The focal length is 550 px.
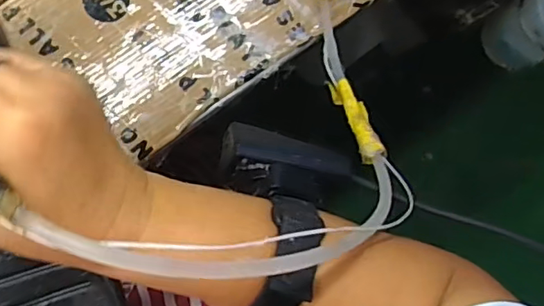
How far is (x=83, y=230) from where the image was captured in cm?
21.3

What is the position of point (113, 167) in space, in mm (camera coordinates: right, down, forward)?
(-68, 6, 232)

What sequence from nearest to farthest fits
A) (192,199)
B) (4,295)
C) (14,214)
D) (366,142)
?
(14,214) < (192,199) < (4,295) < (366,142)

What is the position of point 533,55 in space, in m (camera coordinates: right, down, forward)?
(0.248, -0.095, 0.577)

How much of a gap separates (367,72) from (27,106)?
1.134 metres

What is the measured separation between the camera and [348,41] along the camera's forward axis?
3.077 feet

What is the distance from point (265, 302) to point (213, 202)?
5.4 centimetres

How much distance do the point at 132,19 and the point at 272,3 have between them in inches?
4.09

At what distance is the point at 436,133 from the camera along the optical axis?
4.154 ft

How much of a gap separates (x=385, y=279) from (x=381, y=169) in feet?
0.273

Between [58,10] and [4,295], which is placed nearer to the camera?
[4,295]

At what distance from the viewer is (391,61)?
48.54 inches

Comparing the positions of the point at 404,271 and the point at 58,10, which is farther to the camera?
the point at 58,10

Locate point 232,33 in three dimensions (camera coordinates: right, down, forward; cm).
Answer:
(-3.0, -8.7, 40.2)

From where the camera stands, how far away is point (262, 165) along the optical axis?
308 mm

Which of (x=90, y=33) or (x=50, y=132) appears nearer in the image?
(x=50, y=132)

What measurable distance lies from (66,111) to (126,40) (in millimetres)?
196

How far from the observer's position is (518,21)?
571 mm

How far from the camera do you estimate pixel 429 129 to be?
1271mm

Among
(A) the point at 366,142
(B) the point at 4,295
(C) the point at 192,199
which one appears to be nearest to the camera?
(C) the point at 192,199

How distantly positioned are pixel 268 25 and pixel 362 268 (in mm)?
198

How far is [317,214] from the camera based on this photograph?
0.960 ft

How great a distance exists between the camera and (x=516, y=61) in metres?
0.614
